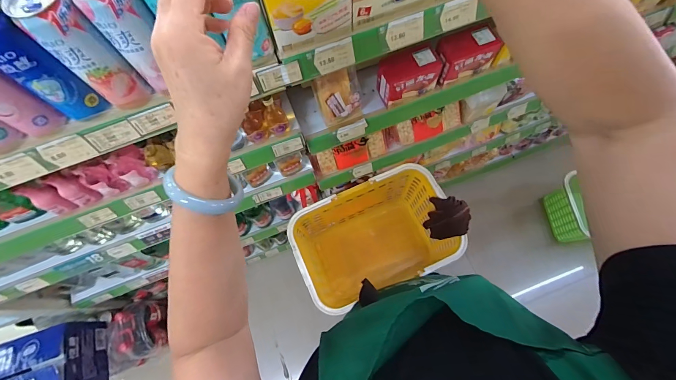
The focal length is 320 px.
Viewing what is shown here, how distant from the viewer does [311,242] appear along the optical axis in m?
1.086

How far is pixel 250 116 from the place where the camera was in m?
0.568

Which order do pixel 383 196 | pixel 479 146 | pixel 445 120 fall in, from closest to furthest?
1. pixel 445 120
2. pixel 383 196
3. pixel 479 146

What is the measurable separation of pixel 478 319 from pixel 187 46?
1.041 feet

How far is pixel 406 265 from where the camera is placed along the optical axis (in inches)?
43.28

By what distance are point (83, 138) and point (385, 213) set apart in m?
0.850

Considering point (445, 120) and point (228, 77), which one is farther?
point (445, 120)

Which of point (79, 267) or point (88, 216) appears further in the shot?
point (79, 267)

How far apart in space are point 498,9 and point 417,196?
0.816 m

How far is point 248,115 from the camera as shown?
567 mm

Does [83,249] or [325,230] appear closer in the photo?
[83,249]

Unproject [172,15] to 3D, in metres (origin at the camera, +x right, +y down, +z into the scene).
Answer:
(-0.108, -0.114, 0.209)

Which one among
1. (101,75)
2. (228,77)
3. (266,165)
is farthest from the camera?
(266,165)

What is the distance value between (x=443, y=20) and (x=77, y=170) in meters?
0.624

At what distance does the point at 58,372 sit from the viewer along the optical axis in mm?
991

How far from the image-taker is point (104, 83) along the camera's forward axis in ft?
1.238

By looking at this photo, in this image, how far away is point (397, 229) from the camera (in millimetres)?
1099

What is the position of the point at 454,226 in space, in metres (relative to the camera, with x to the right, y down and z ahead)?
(0.313, 0.099, 0.862)

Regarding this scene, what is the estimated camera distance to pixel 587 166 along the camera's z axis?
0.872ft

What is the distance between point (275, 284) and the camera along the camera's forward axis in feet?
4.768

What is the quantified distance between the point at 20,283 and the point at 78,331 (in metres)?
0.414

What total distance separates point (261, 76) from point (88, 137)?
247 millimetres

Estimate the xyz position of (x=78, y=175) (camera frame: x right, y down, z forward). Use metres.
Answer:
(-0.432, -0.025, 0.534)
